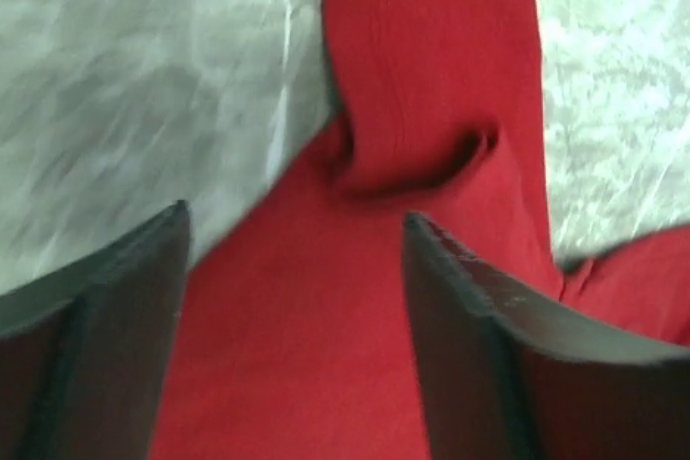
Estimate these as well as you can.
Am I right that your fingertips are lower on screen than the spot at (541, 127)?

yes

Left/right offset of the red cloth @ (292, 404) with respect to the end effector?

left by 0.3 centimeters

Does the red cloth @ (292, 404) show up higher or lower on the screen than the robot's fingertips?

lower

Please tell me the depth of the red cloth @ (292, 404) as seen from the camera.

21.5 centimeters

